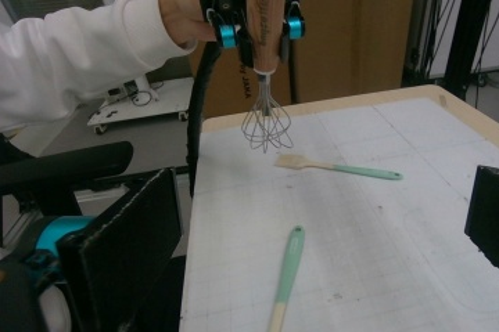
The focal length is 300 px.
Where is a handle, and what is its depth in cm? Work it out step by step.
Location: (265, 18)
Opposite edges: (251, 37), (280, 37)
Span in pixels = 280 - 251 = 29 px
True span ≈ 2.0 cm
Depth = focal length · true span / span in pixels = 300 · 2.0 / 29 = 20.7 cm
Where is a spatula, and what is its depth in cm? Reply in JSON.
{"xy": [295, 162], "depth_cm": 50.6}
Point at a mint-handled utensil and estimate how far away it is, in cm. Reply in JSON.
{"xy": [294, 251], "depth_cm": 35.8}
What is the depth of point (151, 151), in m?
1.76
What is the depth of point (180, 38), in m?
0.35
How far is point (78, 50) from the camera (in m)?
0.35
